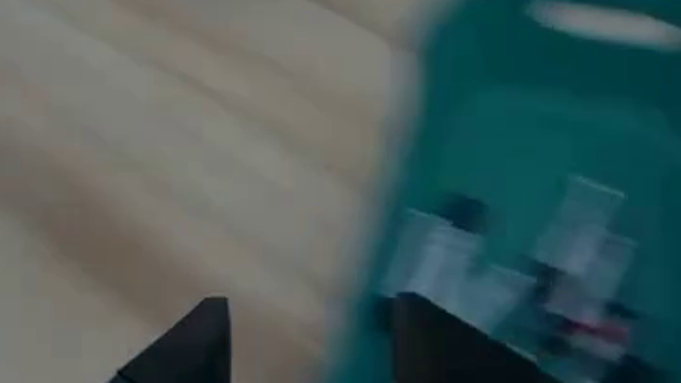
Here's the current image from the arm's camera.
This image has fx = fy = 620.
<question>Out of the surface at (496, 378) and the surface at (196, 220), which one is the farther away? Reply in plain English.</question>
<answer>Probably the surface at (196, 220).</answer>
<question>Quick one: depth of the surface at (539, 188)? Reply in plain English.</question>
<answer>About 22.4 cm.</answer>
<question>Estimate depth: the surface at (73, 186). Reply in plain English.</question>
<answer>24.7 cm from the camera.</answer>
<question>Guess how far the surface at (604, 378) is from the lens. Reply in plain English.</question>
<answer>Close to 20.2 cm.</answer>
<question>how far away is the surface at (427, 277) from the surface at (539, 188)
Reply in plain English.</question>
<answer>Roughly 4.9 cm.</answer>
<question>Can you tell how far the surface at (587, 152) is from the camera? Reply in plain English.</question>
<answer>I'd estimate 22.4 cm.</answer>
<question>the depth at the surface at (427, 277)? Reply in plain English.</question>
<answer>Somewhere near 21.5 cm.</answer>
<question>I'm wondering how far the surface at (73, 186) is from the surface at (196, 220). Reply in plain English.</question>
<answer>Best guess: 5.8 cm.</answer>
